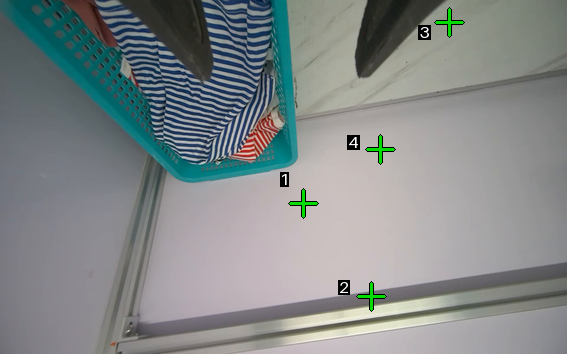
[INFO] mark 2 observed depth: 0.310m.
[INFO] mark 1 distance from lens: 0.401m.
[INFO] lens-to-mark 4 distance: 0.441m.
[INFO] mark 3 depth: 0.338m.
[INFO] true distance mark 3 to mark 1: 0.387m.
